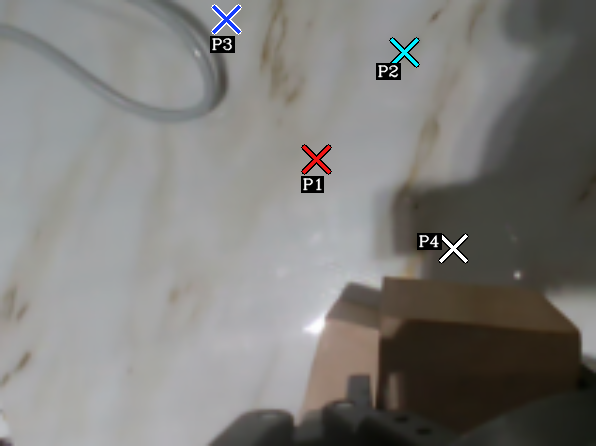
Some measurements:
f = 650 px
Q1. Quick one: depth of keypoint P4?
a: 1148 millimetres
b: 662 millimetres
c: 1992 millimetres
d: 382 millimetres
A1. d

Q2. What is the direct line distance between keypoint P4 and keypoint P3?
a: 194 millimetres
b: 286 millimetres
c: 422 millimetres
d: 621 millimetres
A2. a

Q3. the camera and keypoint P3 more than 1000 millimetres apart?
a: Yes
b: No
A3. b

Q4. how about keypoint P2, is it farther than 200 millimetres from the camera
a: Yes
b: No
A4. a

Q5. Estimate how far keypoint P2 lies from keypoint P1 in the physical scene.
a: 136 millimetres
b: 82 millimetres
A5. b

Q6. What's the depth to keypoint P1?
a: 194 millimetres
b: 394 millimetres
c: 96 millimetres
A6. b

